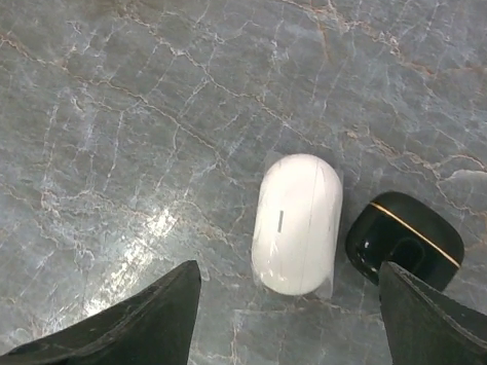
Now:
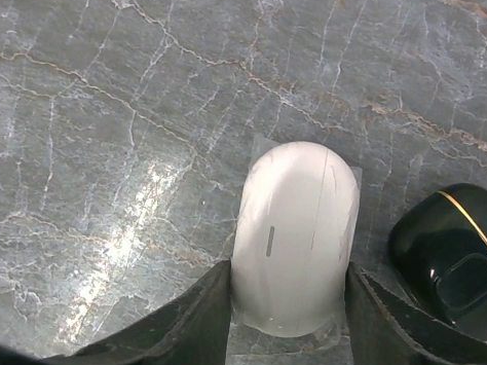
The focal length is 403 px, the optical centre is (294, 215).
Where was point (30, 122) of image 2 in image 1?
[104, 128]
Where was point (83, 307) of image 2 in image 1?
[125, 265]
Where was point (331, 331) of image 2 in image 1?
[309, 296]
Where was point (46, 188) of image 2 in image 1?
[109, 175]
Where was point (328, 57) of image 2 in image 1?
[318, 96]
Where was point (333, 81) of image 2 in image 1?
[320, 113]
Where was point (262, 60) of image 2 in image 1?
[271, 95]
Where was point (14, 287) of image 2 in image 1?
[76, 246]
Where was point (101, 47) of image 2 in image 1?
[160, 80]
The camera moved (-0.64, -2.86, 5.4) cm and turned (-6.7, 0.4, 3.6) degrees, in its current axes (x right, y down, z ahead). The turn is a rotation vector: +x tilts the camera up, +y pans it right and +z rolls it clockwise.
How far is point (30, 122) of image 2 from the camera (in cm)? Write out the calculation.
In image 1: (104, 128)
Lens distortion: small
Without the rotation = (104, 128) rotated by (6.7, -0.4, -3.6) degrees = (88, 90)
Parallax in x = 88 − 30 = 58 px
Pixels from centre = 88 − 294 = -206 px
Depth = (focal length × move right − pixels from centre × move ahead) ÷ parallax = (403 × (-0.64) − (-206) × 5.4) ÷ 58 = (-257.92 − (-1112.4)) ÷ 58 = 854.48 ÷ 58 = 14.7 cm
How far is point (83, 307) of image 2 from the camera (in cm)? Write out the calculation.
In image 1: (125, 265)
Lens distortion: small
Without the rotation = (125, 265) rotated by (6.7, -0.4, -3.6) degrees = (125, 228)
Parallax in y = 228 − 307 = -79 px
Pixels from centre = 228 − 215 = 13 px
Depth = (focal length × move down − pixels from centre × move ahead) ÷ parallax = (403 × (-2.86) − 13 × 5.4) ÷ (-79) = (-1152.58 − 70.2) ÷ (-79) = -1222.78 ÷ (-79) = 15.5 cm
